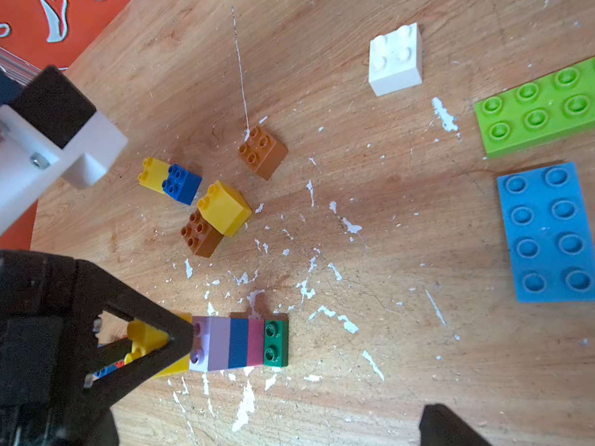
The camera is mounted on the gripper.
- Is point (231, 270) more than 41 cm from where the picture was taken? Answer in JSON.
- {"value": false}
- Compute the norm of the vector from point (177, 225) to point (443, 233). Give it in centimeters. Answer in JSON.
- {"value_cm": 26.8}
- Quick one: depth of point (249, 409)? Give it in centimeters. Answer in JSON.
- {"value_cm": 24.7}
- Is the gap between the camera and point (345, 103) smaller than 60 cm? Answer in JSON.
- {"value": true}
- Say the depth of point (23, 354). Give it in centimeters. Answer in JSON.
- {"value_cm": 11.2}
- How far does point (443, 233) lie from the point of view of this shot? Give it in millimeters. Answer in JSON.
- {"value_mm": 208}
